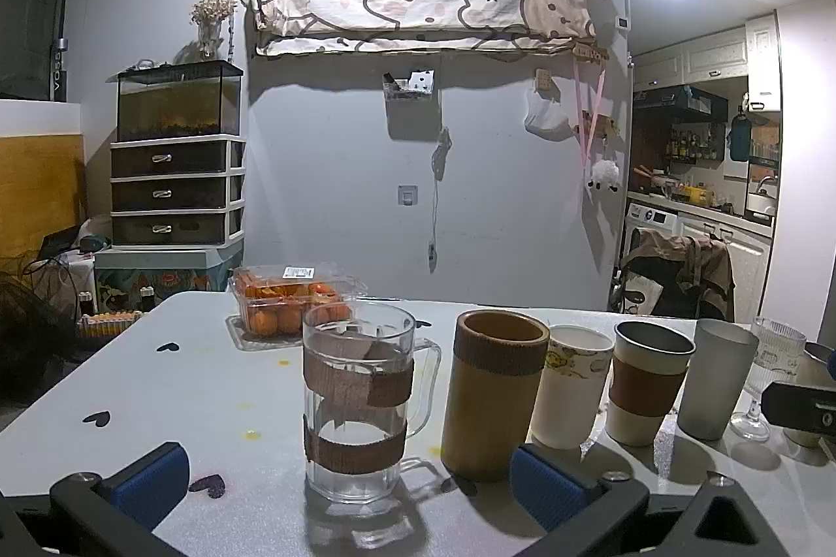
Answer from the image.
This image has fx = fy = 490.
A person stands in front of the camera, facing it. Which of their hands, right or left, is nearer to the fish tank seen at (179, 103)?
right
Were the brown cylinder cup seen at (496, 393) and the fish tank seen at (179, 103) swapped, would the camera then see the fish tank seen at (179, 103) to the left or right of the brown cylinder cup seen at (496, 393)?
right
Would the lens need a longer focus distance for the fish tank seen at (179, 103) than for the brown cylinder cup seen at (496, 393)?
yes
